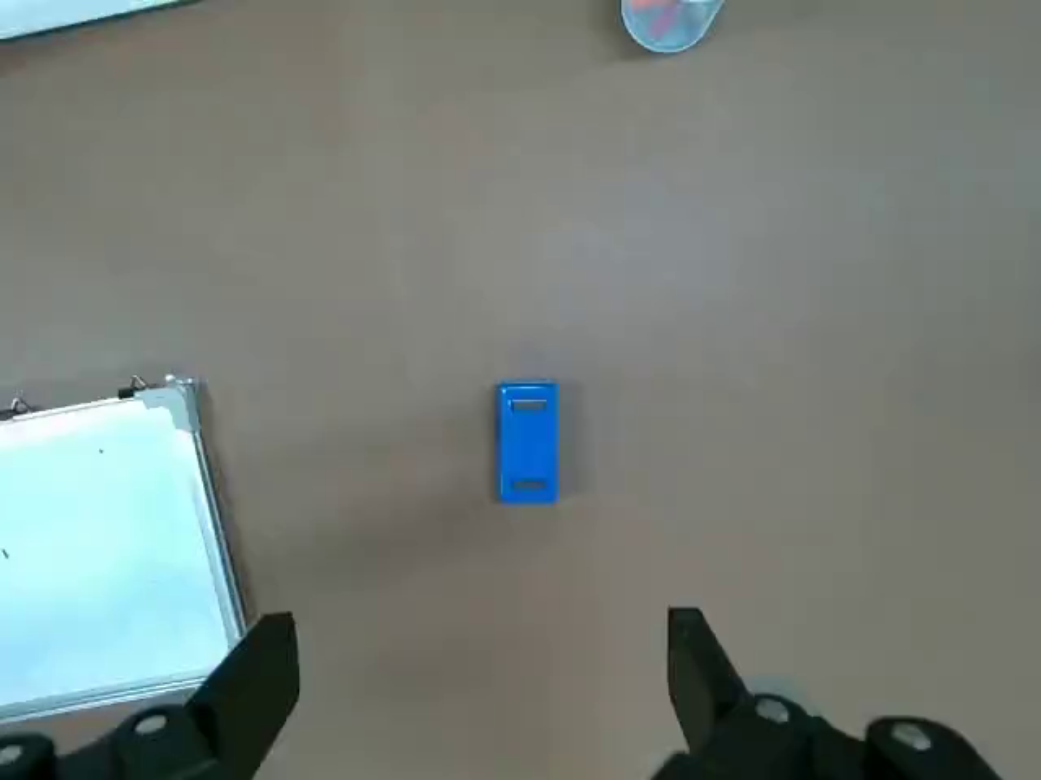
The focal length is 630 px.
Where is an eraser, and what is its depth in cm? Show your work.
Pixel: (524, 441)
Edge pixels: (527, 382), (527, 504)
Span in the image = 504 − 382 = 122 px
Real span ≈ 11.0 cm
Depth = focal length × real span / span in the image = 630 × 11.0 / 122 = 56.8 cm
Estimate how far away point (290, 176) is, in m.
0.571
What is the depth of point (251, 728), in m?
0.117
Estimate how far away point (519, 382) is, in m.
0.587
